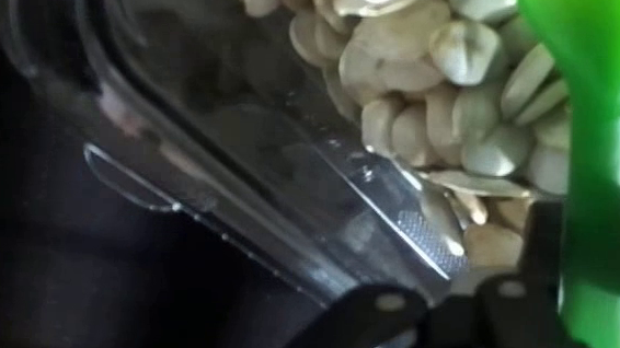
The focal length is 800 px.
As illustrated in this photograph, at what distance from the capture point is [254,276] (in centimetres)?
25.2

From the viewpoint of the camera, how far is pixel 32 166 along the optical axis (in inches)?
8.79

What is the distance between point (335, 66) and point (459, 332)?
6.3 cm

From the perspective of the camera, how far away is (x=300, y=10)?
15.0 centimetres

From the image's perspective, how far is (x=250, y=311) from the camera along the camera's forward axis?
10.28 inches

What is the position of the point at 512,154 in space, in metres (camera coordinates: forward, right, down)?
(0.156, 0.040, -0.004)

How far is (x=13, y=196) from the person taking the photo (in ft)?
0.755

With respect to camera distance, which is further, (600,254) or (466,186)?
(466,186)

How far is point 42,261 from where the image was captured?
0.246m

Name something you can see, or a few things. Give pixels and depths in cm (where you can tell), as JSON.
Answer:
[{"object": "transparent bowl", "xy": [111, 23]}, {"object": "green spoon", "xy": [601, 122], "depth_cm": 13.7}]

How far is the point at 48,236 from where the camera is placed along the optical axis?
240 mm

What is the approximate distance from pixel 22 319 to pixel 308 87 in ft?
0.455

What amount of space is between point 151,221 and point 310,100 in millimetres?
82

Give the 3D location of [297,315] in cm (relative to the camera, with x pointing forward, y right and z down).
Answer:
(26.3, -0.3, 4.5)

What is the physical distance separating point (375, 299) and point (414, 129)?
46mm

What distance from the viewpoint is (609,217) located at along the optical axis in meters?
0.139
